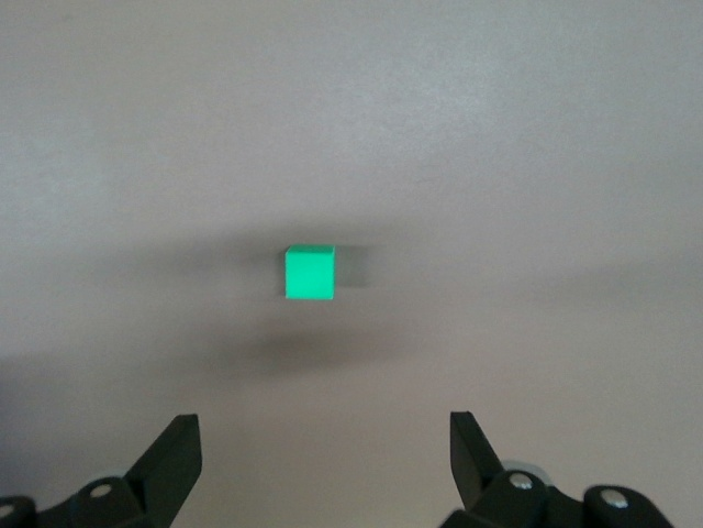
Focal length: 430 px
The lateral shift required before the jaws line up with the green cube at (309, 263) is 2.1cm to the left.
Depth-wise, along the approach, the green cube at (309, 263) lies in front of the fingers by 15.3cm.
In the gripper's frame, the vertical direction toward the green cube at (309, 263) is up.
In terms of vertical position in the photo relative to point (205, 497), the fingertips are further up.
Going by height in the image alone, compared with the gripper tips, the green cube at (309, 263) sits higher.
